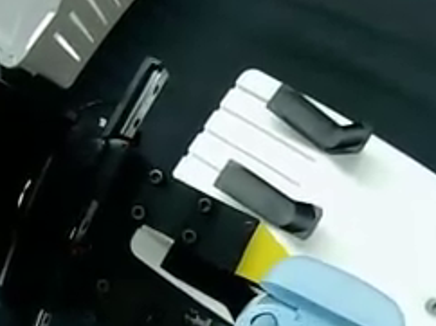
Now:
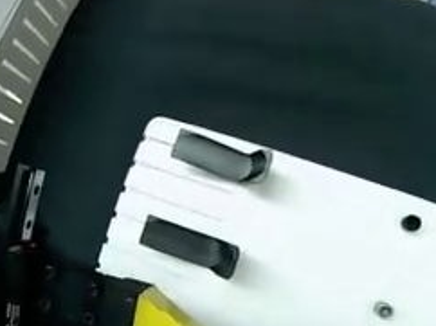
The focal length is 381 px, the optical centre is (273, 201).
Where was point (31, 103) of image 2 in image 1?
[113, 28]
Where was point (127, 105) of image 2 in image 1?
[221, 51]
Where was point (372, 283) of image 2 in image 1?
[431, 278]
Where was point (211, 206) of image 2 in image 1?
[292, 167]
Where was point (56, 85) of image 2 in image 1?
[148, 16]
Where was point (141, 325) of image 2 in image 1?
[252, 255]
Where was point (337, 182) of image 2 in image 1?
[418, 174]
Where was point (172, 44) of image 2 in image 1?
[277, 5]
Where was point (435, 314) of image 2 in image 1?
out of view
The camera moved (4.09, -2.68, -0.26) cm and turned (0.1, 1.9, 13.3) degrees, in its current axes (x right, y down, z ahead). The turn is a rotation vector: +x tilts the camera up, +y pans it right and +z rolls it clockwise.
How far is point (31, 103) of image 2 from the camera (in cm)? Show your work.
Match in image 1: (113, 28)
Lens distortion: too large to triangulate
Estimated depth ≈ 29.6 cm
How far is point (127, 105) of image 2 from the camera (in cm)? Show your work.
Match in image 1: (221, 51)
Lens distortion: too large to triangulate
Estimated depth ≈ 28.4 cm
